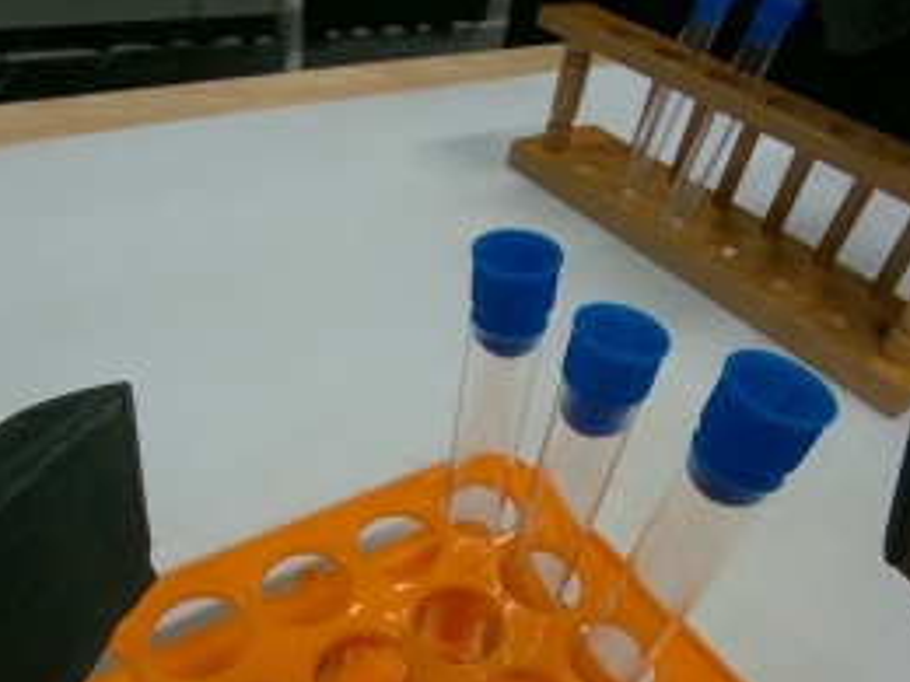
From the viewpoint of someone facing the lens, which side is the blue cap at 771,407 on when compared to the blue-capped test tube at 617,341, left or right?
a: left b: right
a
If I pad the canvas so the blue-capped test tube ends up centred, which side needs no padding, left or right?
a: right b: left
b
To push the wooden tube rack at 869,337 off the farther of the photo's left and right edges, which side of it do I poke, left or right?
a: left b: right
b
